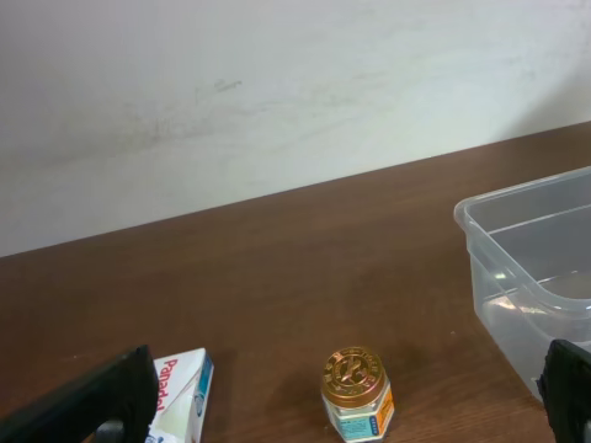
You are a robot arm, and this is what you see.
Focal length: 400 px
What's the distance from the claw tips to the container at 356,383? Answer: The fingertips are 15.4 cm from the container at 356,383.
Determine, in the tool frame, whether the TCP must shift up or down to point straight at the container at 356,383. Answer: To aim directly at the container at 356,383, the end effector must shift, in its own frame, down.
